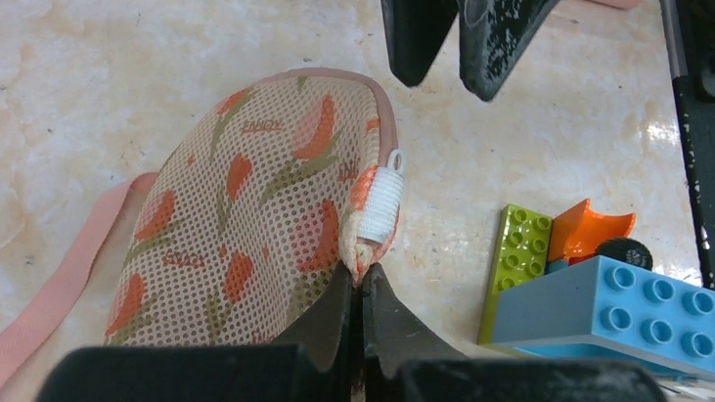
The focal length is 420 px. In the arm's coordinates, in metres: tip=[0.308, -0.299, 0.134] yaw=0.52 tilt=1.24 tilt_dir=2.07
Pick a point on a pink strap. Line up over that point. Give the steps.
Pink strap: pixel (26, 333)
Going straight down, the gripper lands at: (360, 272)
Offset right in the image ≈ -0.181 m
Offset up in the image ≈ -0.010 m
Image right, in the arm's axes = (cos(yaw), sin(yaw)) = (cos(0.52), sin(0.52)) = (0.868, 0.497)
Image up, in the arm's axes = (-sin(yaw), cos(yaw)) = (-0.497, 0.868)
Move = offset right × image right + offset up × image up = -0.181 × (0.868, 0.497) + (-0.010) × (-0.497, 0.868) = (-0.152, -0.099) m
New position = tip + move = (0.308, -0.299) + (-0.152, -0.099) = (0.156, -0.398) m
Length of the move = √((-0.152)² + (-0.099)²) = 0.181 m
Lined up before moving (within 0.02 m)? 0.181 ≥ 0.02, so no
